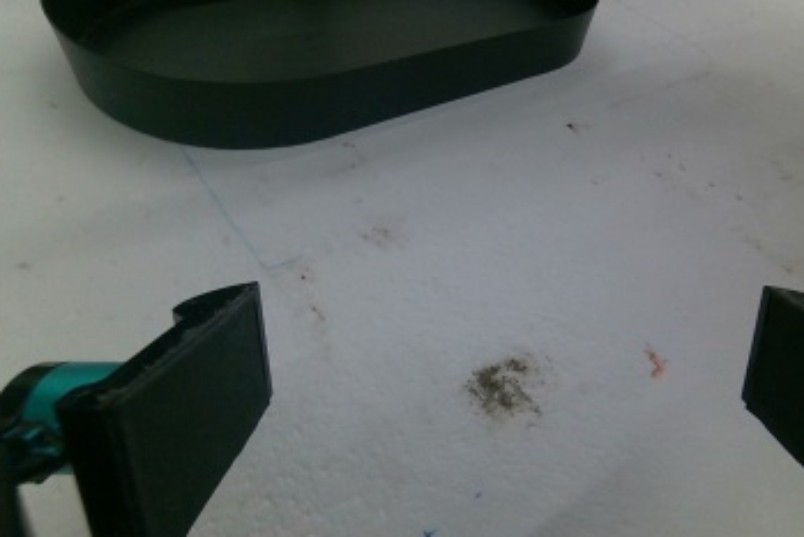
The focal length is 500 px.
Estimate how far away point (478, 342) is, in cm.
16.5
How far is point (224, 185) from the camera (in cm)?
19.2
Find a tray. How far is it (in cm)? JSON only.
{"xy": [254, 91], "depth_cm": 18.9}
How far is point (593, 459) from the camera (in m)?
0.145
